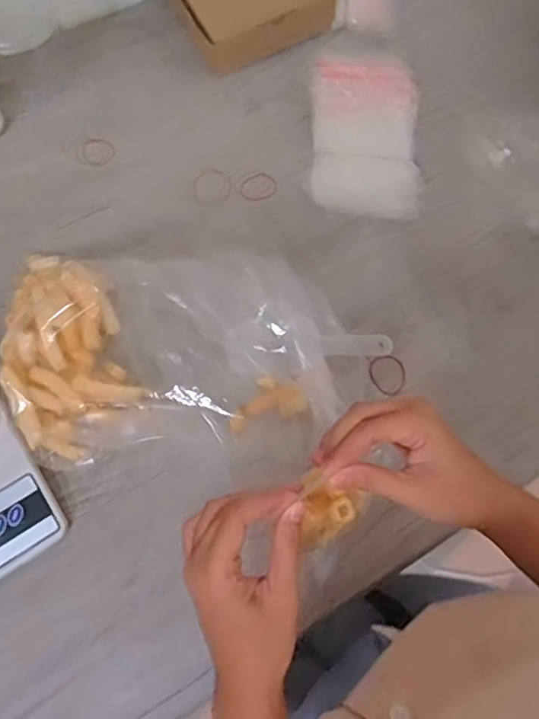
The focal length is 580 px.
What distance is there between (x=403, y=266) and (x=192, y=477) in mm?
296

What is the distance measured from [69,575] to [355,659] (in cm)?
25.6

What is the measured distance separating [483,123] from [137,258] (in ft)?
1.388

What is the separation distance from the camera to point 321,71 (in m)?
0.639

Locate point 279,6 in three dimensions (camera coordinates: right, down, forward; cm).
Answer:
(1.2, -39.7, 61.6)

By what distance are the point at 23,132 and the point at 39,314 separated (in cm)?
23.2

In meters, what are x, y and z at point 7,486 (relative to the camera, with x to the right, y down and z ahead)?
(-0.223, 0.107, 0.491)

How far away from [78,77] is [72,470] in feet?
1.411

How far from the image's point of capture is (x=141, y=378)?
539 mm

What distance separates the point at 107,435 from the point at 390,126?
1.452ft

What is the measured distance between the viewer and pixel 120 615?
51.3cm

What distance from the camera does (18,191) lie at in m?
0.591

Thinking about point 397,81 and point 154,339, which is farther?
point 397,81

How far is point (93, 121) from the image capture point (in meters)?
0.612

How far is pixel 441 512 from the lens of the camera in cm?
35.9

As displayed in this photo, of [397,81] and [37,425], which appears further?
[397,81]

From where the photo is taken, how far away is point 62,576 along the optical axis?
1.662ft

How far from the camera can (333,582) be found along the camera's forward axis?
1.746ft

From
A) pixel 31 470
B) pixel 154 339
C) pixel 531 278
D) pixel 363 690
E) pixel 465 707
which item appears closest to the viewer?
pixel 465 707

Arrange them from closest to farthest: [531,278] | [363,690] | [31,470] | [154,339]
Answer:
[363,690] < [31,470] < [154,339] < [531,278]

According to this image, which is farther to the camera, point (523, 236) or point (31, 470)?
point (523, 236)

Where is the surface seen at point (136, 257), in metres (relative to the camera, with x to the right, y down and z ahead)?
(-0.133, -0.102, 0.561)

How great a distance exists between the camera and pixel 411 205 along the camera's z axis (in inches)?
24.14
